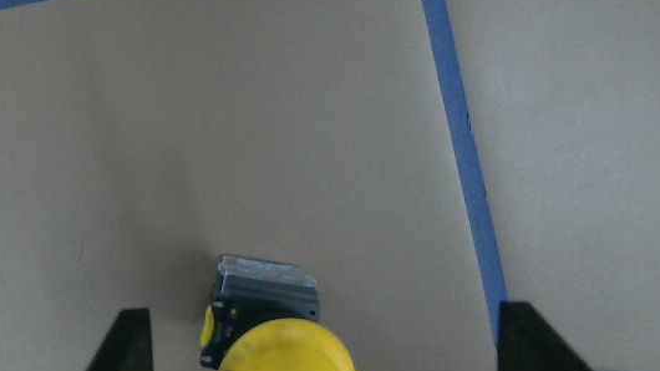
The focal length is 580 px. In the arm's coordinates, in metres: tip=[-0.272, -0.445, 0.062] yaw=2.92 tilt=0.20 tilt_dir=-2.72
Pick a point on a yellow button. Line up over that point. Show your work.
Yellow button: at (282, 362)
Going straight down, the gripper lands at: (320, 320)
Error right in the image: about -0.013 m
Error up in the image: about -0.006 m
Image right, in the arm's axes = (cos(yaw), sin(yaw)) = (cos(2.92), sin(2.92)) = (-0.976, 0.220)
Image up, in the arm's axes = (-sin(yaw), cos(yaw)) = (-0.220, -0.976)
Move = error right * image right + error up * image up = -0.013 * (-0.976, 0.220) + (-0.006) * (-0.220, -0.976) = (0.014, 0.003) m
Goal = tip + move = (-0.272, -0.445) + (0.014, 0.003) = (-0.258, -0.442) m
Length of the move = sqrt(0.014^2 + 0.003^2) = 0.014 m
Lined up already (within 0.02 m)? 0.014 < 0.02, so yes
